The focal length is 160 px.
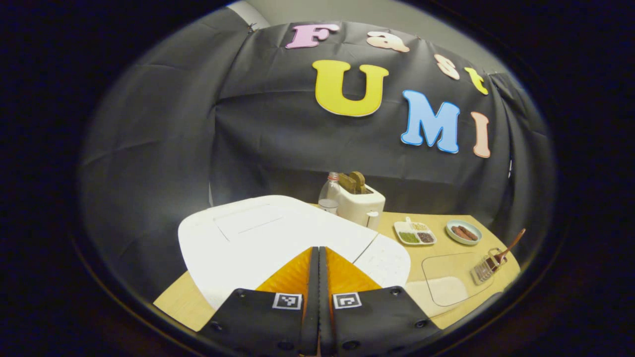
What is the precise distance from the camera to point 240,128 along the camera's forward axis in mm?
677

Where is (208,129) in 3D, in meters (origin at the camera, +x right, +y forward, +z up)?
(-0.590, 0.655, 0.308)

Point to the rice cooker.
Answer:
(258, 238)

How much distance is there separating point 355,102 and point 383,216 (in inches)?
23.45

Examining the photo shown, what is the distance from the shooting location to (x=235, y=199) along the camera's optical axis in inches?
31.25

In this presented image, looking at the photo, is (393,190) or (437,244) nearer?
(437,244)

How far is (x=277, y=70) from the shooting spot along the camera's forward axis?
586 millimetres

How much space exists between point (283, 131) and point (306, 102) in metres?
0.18

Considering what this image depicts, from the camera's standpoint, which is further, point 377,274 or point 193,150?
point 193,150

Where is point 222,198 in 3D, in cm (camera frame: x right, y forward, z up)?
(-56.6, 80.6, -12.2)

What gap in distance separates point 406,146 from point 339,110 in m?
0.34

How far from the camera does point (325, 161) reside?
68.0 centimetres

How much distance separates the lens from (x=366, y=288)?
0.07m

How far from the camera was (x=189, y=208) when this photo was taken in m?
0.59

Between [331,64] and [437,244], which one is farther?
[331,64]

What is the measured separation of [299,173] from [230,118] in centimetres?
49.6

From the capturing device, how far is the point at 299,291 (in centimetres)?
7.2

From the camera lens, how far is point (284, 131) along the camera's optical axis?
2.170 ft
